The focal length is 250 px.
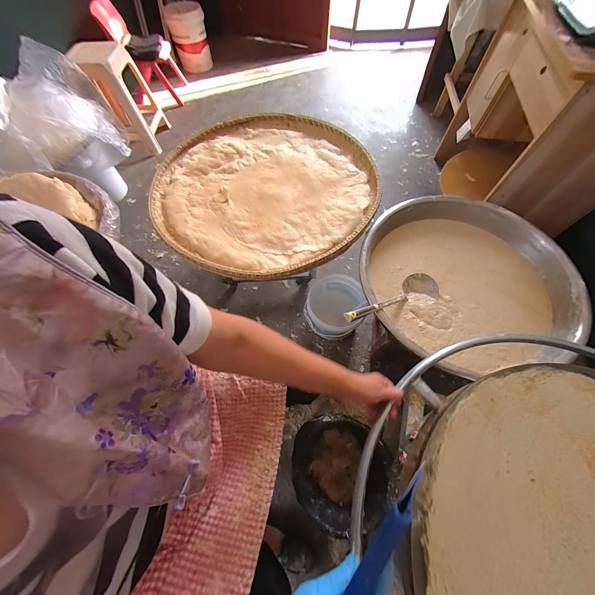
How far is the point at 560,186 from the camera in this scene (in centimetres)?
82.6

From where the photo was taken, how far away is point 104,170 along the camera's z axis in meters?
1.27

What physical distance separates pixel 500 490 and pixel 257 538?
405mm

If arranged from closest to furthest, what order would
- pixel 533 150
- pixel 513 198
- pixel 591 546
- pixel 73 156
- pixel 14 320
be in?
1. pixel 14 320
2. pixel 591 546
3. pixel 533 150
4. pixel 513 198
5. pixel 73 156

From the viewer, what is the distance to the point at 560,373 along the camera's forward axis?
0.44 meters

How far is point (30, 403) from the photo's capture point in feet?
0.48

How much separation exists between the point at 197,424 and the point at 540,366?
575mm

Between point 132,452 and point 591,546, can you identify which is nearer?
point 132,452

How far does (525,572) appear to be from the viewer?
1.081 ft

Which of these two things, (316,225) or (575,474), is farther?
(316,225)

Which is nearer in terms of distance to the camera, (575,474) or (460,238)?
(575,474)

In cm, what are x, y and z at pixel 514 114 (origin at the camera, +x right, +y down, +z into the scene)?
(87.4, -73.8, 100.8)

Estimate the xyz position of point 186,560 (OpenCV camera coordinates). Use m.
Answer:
(-0.182, 0.431, 0.410)

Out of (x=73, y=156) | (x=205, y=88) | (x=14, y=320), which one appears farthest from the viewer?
(x=205, y=88)

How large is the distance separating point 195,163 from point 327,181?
0.55 m

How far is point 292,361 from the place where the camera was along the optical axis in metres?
0.40

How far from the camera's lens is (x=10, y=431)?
5.40 inches

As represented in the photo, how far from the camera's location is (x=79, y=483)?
179 millimetres

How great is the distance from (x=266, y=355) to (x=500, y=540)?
0.41 meters

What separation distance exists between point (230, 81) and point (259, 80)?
252 millimetres

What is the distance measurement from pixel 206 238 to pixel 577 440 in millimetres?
952

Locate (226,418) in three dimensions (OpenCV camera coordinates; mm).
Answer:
(-141, 242, 498)

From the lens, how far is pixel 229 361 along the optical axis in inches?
14.83
